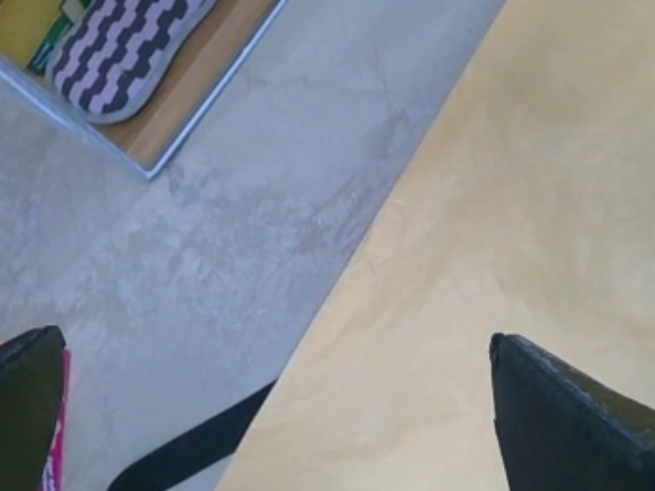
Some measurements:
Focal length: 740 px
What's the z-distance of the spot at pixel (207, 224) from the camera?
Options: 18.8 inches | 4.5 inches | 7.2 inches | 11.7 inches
18.8 inches
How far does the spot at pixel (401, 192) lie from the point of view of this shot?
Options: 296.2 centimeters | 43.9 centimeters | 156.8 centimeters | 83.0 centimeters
43.9 centimeters
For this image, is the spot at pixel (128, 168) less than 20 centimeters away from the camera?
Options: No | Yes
No
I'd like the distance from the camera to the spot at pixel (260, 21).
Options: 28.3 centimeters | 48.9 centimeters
48.9 centimeters
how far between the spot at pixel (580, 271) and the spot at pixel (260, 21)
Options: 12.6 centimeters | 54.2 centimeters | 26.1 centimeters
26.1 centimeters
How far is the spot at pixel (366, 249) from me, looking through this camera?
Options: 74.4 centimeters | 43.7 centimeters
43.7 centimeters
